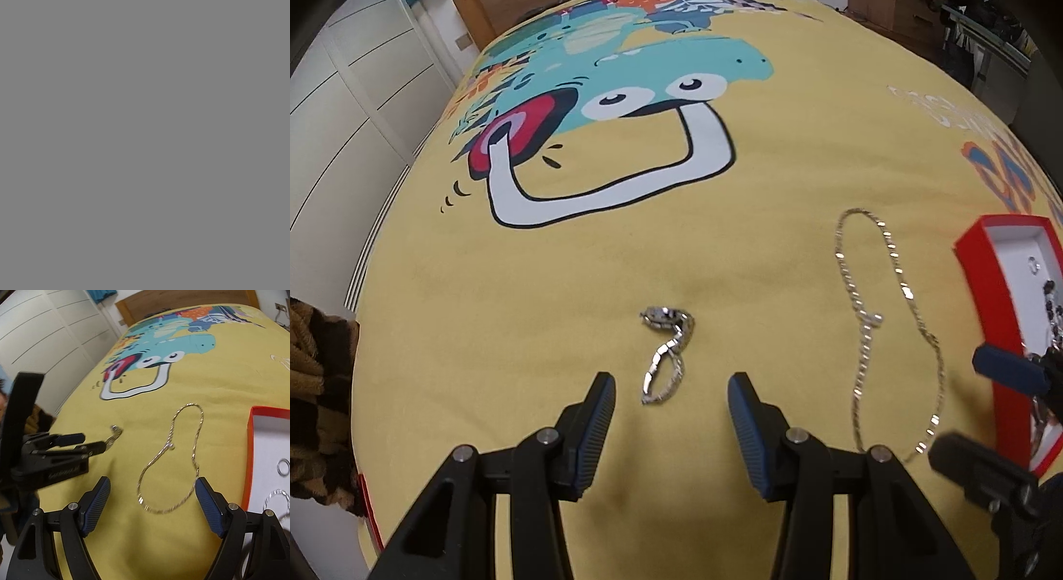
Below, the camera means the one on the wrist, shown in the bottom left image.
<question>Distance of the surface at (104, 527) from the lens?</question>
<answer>16.2 centimetres</answer>
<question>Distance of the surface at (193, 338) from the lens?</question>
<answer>41.8 centimetres</answer>
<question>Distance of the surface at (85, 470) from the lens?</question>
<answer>13.3 centimetres</answer>
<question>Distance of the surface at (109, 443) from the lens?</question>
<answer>25.8 centimetres</answer>
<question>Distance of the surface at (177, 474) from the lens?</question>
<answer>16.1 centimetres</answer>
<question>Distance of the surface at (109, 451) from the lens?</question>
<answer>24.5 centimetres</answer>
